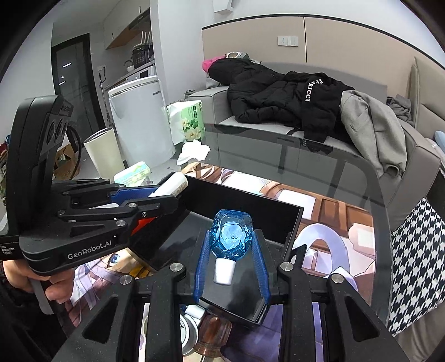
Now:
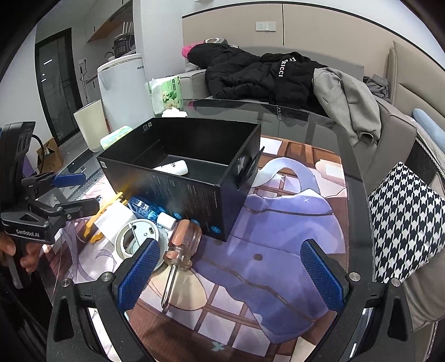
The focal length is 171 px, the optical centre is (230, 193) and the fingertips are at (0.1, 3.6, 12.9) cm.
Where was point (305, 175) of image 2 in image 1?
[338, 248]
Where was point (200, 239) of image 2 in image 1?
[230, 332]
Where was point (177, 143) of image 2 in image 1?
[203, 201]
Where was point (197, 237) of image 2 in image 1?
[227, 330]
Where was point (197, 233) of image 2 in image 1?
[227, 327]
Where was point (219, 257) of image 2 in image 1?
[246, 345]
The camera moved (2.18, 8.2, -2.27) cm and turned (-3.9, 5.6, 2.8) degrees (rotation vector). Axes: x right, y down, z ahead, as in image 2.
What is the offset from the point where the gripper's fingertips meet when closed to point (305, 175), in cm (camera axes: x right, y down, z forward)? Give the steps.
In image 1: (338, 248)
Lens distortion: too large to triangulate
Estimated depth ~ 23.4 cm
Right of the camera ~ 11.1 cm
Down from the camera ~ -2.7 cm
From the fingertips = (right, down, depth) - fingertips = (11.1, -2.7, 23.4) - (0.1, 3.6, 12.9) = (11.0, -6.3, 10.5) cm
Between the fingers? no
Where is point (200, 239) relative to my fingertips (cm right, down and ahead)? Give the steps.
In image 1: (230, 332)
Lens distortion: too large to triangulate
Estimated depth ~ 15.5 cm
Right of the camera ~ -2.8 cm
Down from the camera ~ 4.4 cm
From the fingertips = (right, down, depth) - fingertips = (-2.8, 4.4, 15.5) - (0.1, 3.6, 12.9) = (-2.9, 0.8, 2.6) cm
Between the fingers? no
